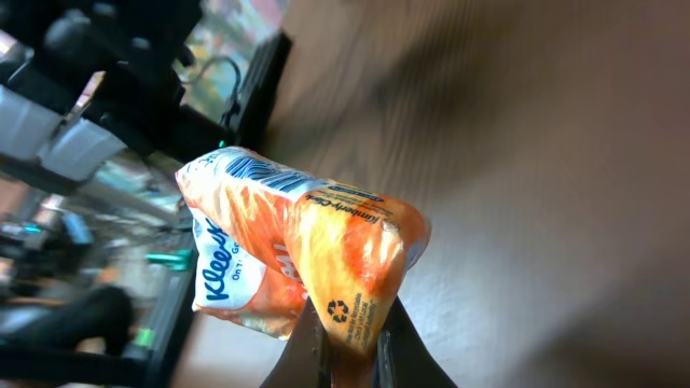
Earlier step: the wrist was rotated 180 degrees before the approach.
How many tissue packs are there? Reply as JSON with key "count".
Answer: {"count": 1}
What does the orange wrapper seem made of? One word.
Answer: Plastic
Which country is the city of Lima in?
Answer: Lima is in Peru.
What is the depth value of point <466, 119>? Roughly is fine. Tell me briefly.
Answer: Close to 23cm.
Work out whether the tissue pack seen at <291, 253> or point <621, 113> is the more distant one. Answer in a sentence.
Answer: The more distant is point <621, 113>.
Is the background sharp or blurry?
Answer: Blurry, out of focus
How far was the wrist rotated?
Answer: 180 degrees
